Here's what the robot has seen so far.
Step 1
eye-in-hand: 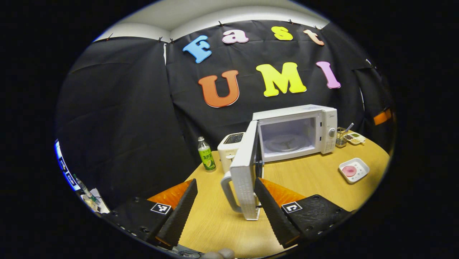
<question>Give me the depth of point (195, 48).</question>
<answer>27.1 inches</answer>
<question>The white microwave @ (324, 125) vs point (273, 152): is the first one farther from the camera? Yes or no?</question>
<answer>no</answer>
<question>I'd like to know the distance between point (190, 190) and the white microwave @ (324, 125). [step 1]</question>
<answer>20.6 inches</answer>
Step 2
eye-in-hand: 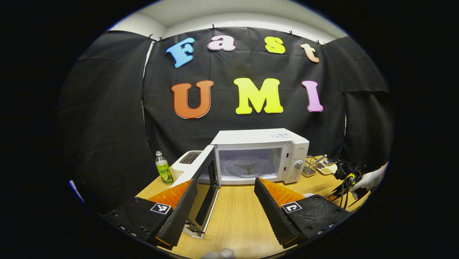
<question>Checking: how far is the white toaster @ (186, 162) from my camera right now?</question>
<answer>16.9 inches</answer>
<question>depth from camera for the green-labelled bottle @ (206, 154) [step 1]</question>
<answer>20.3 inches</answer>
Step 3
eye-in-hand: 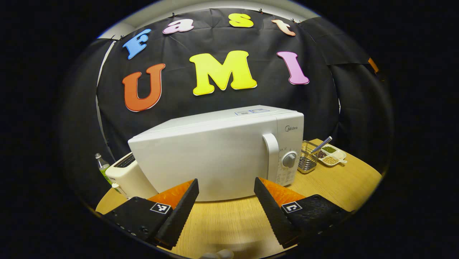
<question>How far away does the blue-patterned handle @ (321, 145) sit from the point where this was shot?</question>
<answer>11.4 inches</answer>
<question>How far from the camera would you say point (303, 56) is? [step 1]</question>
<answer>22.8 inches</answer>
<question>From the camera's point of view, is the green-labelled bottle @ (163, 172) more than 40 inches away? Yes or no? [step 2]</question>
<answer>no</answer>
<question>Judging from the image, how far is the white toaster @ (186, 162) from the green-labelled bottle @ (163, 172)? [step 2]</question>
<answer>5.9 inches</answer>
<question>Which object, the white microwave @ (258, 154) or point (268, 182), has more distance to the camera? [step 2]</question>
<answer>the white microwave @ (258, 154)</answer>
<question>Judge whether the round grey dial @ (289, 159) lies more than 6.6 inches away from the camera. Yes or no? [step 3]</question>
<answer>yes</answer>
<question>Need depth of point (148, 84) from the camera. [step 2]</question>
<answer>24.8 inches</answer>
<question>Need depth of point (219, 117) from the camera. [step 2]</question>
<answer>29.6 inches</answer>
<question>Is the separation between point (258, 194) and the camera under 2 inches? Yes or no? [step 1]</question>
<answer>no</answer>
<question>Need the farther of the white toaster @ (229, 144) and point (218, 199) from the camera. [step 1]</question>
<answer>the white toaster @ (229, 144)</answer>
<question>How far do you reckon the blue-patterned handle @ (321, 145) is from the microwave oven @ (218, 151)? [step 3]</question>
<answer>13.4 inches</answer>
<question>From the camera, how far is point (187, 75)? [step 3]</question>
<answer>19.9 inches</answer>
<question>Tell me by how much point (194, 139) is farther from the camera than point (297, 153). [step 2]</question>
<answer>14.6 inches</answer>
